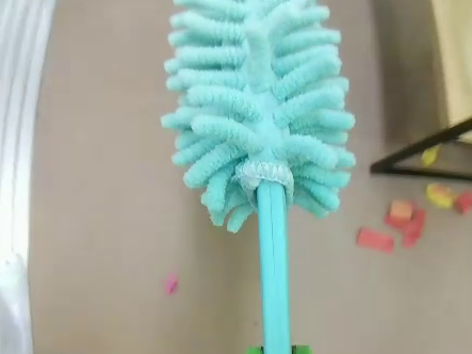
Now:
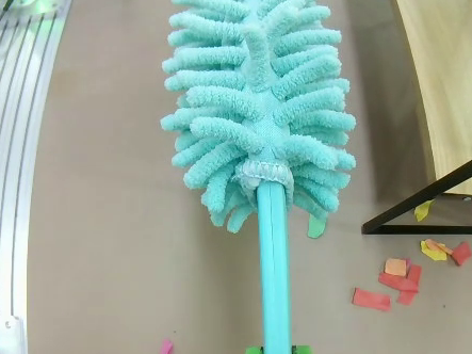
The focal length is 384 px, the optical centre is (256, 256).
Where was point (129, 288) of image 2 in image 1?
[133, 221]
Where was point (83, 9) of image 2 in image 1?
out of view
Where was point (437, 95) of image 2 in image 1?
[453, 42]
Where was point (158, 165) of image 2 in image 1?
[165, 98]
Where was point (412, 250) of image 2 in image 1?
[418, 193]
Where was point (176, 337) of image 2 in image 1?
[180, 270]
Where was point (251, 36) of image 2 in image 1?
moved
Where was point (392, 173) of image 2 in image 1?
[401, 116]
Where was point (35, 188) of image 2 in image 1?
[38, 122]
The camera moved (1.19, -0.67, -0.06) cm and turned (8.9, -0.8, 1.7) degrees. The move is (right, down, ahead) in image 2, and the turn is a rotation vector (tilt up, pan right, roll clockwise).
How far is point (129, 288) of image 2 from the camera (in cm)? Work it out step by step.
Match in image 1: (133, 221)
Lens distortion: too large to triangulate
Estimated depth ≈ 40.6 cm
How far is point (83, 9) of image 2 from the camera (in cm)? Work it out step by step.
Match in image 1: out of view, so can't triangulate
Estimated depth ≈ 44.1 cm
